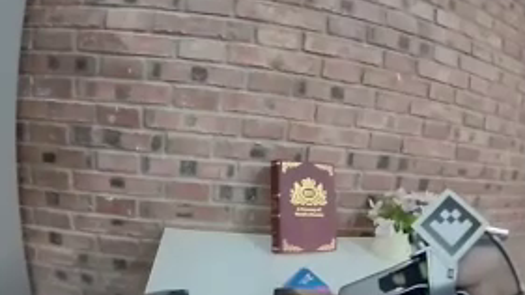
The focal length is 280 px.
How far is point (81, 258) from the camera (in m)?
0.71
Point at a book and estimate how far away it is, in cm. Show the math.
Location: (301, 185)
Edge pixels: (303, 163), (303, 251)
Apparent size = 251 - 163 = 88 px
True size ≈ 21.2 cm
Distance from the camera = focal length * true size / apparent size = 280 * 21.2 / 88 = 67.5 cm
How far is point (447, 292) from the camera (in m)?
0.24
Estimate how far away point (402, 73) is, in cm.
71.9
